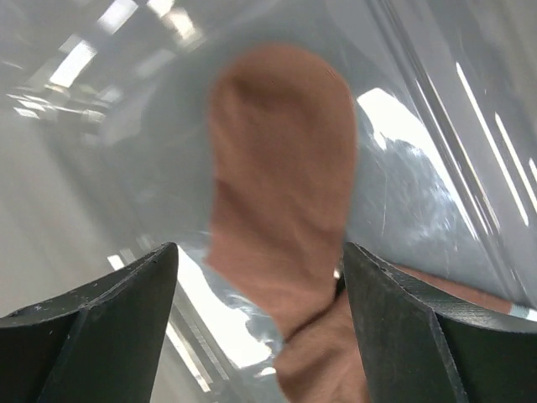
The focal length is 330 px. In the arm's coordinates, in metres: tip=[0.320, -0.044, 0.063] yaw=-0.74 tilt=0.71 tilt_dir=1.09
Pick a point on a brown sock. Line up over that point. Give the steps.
Brown sock: pixel (282, 123)
Going straight down, the gripper lands at: (276, 226)
Offset right in the image ≈ 0.003 m
Offset up in the image ≈ 0.057 m
Image right, in the arm's axes = (cos(yaw), sin(yaw)) = (cos(-0.74), sin(-0.74)) = (0.738, -0.674)
Image up, in the arm's axes = (-sin(yaw), cos(yaw)) = (0.674, 0.738)
Move = offset right × image right + offset up × image up = 0.003 × (0.738, -0.674) + 0.057 × (0.674, 0.738) = (0.041, 0.040) m
Goal = tip + move = (0.320, -0.044) + (0.041, 0.040) = (0.361, -0.004) m
Length of the move = √(0.041² + 0.040²) = 0.057 m
Already lined up (within 0.02 m)? 0.057 ≥ 0.02, so no
